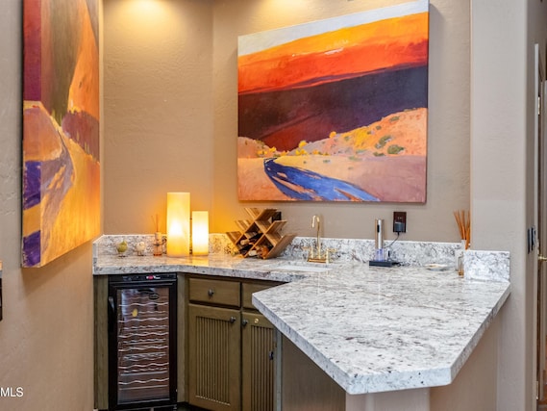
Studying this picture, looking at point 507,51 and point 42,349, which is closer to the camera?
point 42,349

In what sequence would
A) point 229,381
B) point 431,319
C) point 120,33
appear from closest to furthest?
point 431,319 < point 229,381 < point 120,33

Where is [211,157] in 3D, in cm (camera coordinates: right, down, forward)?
(-46, -36, 377)

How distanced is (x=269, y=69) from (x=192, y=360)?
1.98m

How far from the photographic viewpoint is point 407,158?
299 centimetres

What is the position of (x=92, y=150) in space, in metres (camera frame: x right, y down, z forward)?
(-0.91, -0.28, 2.51)

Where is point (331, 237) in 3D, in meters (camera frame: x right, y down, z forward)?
(0.37, 0.21, 3.28)

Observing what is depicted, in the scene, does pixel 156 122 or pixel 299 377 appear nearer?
pixel 299 377

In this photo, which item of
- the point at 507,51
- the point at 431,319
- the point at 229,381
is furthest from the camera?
the point at 229,381

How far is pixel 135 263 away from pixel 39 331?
1.57 m

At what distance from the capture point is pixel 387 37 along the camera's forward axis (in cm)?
305

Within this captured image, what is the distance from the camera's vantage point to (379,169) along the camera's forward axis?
3.08 m

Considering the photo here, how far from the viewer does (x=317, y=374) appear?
1578mm

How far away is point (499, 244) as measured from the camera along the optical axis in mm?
2162

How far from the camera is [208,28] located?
12.4 feet

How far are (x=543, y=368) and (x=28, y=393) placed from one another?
3218 mm

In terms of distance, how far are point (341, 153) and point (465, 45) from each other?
36.5 inches

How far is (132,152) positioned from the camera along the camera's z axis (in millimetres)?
3637

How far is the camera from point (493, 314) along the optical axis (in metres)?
1.65

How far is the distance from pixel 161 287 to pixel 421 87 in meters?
1.94

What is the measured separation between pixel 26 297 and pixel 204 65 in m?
2.73

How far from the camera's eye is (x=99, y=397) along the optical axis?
9.52 feet
